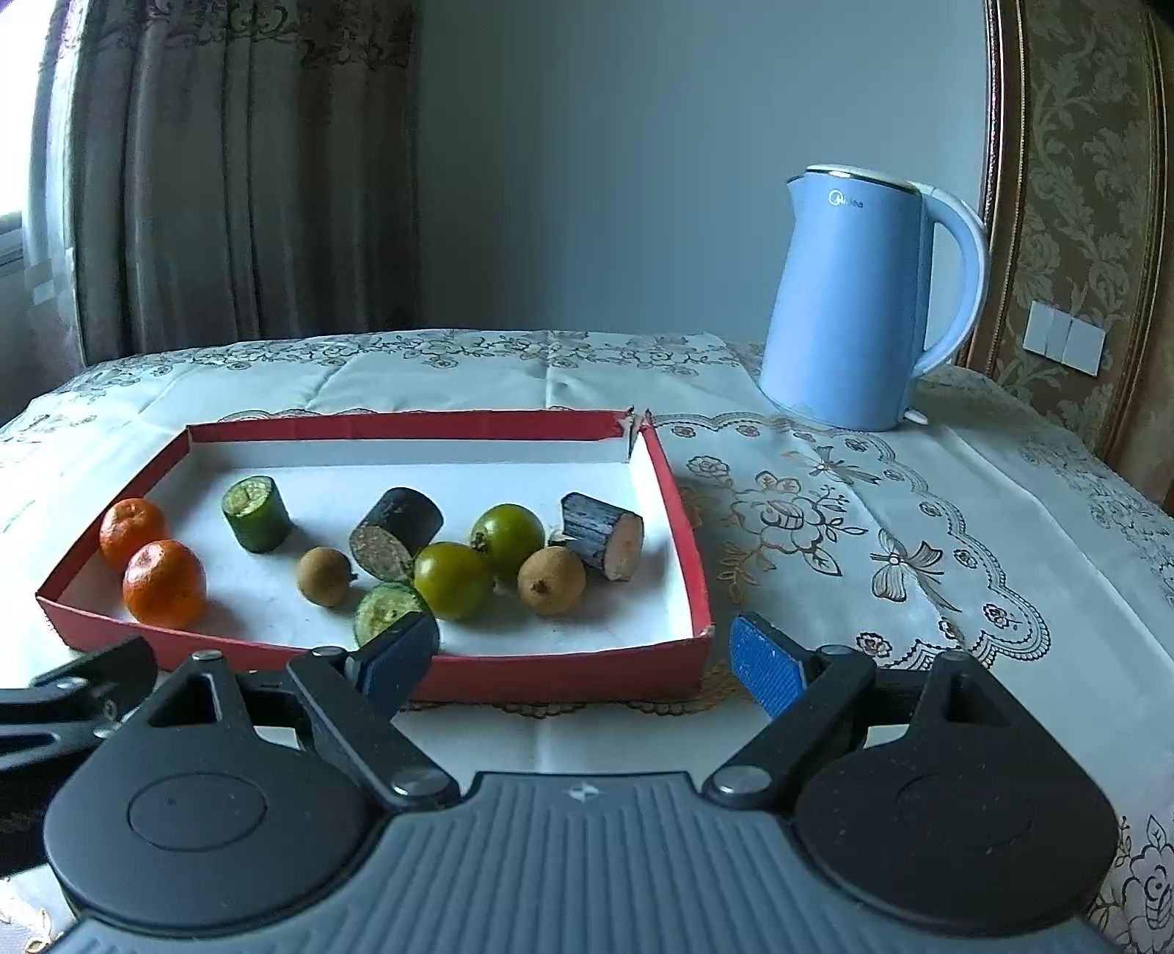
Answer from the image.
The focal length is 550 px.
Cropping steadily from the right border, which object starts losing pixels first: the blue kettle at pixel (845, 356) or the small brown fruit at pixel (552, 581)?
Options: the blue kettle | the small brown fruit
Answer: the blue kettle
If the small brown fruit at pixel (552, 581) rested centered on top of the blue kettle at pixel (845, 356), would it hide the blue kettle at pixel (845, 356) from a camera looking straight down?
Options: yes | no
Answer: no
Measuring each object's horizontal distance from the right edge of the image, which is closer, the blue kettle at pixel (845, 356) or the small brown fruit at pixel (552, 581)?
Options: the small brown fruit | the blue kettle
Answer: the blue kettle
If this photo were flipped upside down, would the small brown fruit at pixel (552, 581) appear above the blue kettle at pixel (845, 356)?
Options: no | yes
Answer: yes
